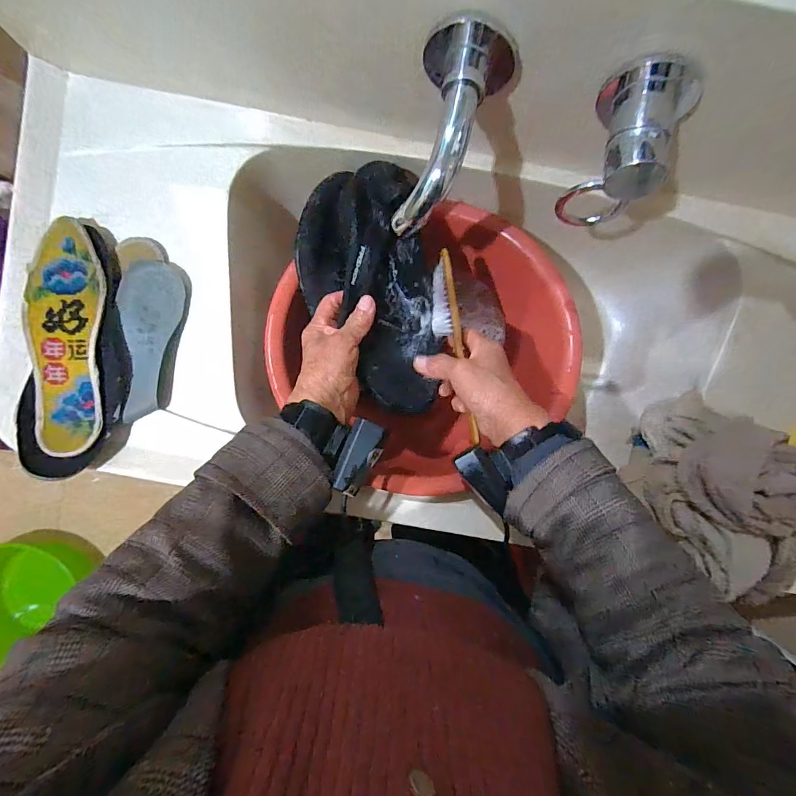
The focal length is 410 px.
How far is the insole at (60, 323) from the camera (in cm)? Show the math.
Edge pixels: (69, 216), (60, 458)
True size ≈ 25.0 cm
Size in the image = √((69 − 60)² + (458 − 216)²) = 242 px
Depth = focal length × true size ÷ size in the image = 410 × 25.0 ÷ 242 = 42.4 cm
